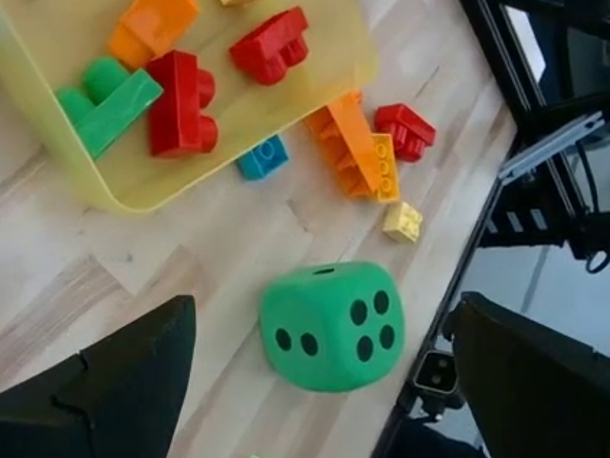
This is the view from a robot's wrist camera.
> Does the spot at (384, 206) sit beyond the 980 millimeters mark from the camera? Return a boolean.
false
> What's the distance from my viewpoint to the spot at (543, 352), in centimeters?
approx. 7.6 centimeters
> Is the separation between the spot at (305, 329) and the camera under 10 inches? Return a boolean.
false
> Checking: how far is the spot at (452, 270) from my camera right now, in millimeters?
approx. 554 millimeters
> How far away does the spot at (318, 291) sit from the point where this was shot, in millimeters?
approx. 314 millimeters
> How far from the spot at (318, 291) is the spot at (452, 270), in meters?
approx. 0.290 meters
